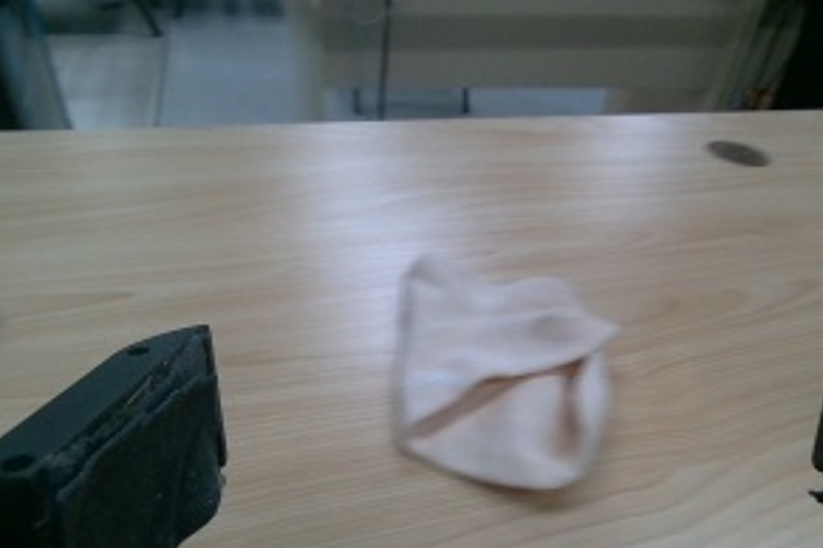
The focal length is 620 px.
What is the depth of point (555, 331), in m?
0.244
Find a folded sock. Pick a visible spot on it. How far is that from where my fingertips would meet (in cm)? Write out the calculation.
Where the fingertips would meet: pixel (510, 350), depth ≈ 11.2 cm
Folded sock: pixel (499, 374), depth ≈ 22.9 cm
Forward = object depth − fingertip depth = 22.9 − 11.2 = 11.7 cm
Right of the fingertips ≈ 0.6 cm
Down from the fingertips ≈ 1.1 cm
Distance = √(forward² + right² + down²) = √(11.7² + 0.6² + 1.1²) = 11.8 cm
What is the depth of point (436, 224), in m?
0.343
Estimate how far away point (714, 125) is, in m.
0.523
